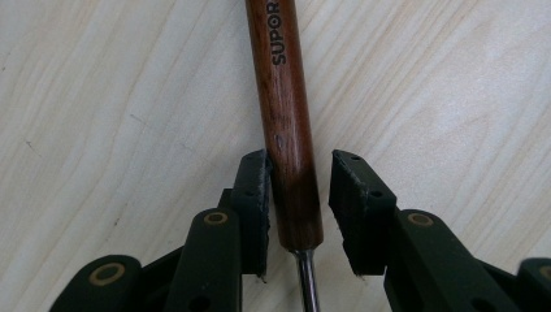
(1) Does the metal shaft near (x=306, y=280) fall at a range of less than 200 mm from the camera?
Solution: yes
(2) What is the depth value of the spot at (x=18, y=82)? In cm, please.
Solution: Roughly 12.2 cm.
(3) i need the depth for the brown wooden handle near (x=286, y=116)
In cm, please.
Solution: About 8.6 cm from the camera.
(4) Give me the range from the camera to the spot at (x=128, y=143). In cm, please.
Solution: Around 12.2 cm.
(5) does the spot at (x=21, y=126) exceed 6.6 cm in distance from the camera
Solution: yes
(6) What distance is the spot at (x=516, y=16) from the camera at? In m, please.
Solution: Close to 0.107 m.
